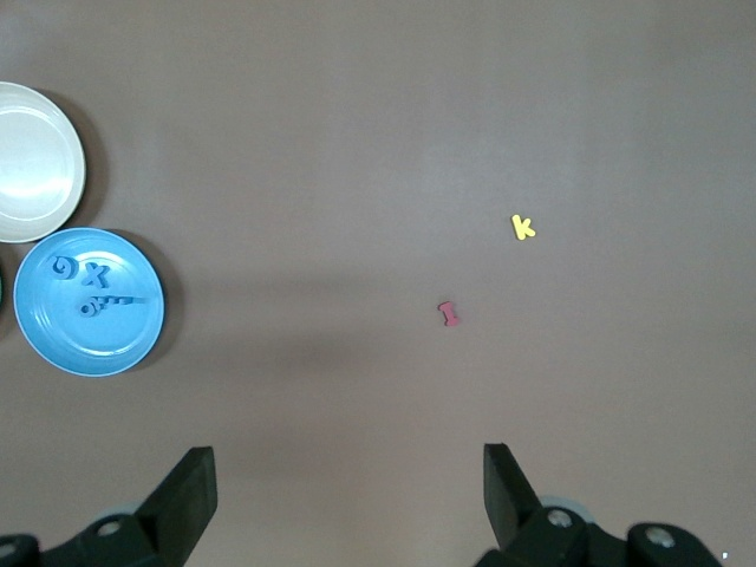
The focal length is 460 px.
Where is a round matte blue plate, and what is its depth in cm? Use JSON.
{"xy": [88, 292], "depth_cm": 61.3}
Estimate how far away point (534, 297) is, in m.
0.61
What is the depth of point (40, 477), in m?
0.66
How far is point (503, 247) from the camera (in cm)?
60.0
